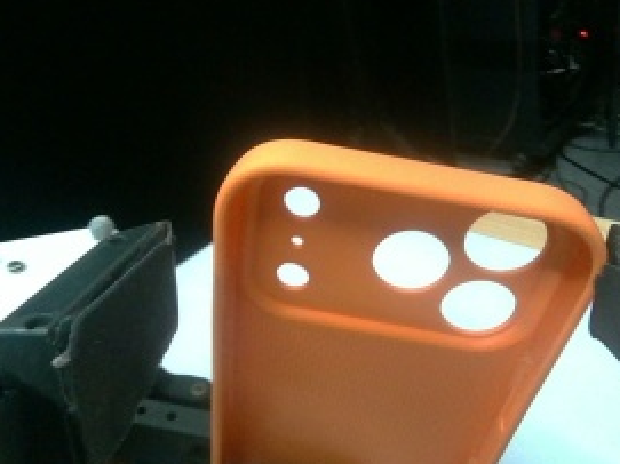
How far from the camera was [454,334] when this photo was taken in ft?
0.364

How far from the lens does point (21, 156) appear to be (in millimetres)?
970

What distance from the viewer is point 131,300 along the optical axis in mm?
77

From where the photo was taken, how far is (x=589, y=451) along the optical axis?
287 mm

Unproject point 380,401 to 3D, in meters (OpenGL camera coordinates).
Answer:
(0.019, -0.045, -0.132)

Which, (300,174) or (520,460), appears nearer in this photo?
(300,174)

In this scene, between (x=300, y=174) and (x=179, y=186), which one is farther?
(x=179, y=186)

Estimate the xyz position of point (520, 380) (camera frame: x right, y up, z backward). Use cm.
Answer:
(4.5, -3.2, -10.4)

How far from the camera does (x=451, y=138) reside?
151.1cm

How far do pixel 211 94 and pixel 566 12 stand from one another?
1.395m

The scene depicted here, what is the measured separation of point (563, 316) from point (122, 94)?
1128 millimetres

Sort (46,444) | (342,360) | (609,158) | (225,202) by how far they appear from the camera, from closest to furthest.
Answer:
(46,444) → (225,202) → (342,360) → (609,158)

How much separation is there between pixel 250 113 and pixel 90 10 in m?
0.473

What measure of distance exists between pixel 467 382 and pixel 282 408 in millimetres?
51

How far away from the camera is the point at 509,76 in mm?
1402

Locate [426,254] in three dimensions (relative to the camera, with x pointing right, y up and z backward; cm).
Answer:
(11.3, -2.2, -47.7)

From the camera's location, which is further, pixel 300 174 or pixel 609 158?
pixel 609 158

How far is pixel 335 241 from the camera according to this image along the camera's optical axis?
9.3 centimetres

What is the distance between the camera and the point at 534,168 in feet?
5.430

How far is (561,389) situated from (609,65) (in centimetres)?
146.9

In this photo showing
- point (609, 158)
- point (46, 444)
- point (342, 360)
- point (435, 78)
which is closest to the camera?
point (46, 444)

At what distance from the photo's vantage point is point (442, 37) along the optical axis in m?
1.335

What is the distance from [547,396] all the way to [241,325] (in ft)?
0.945
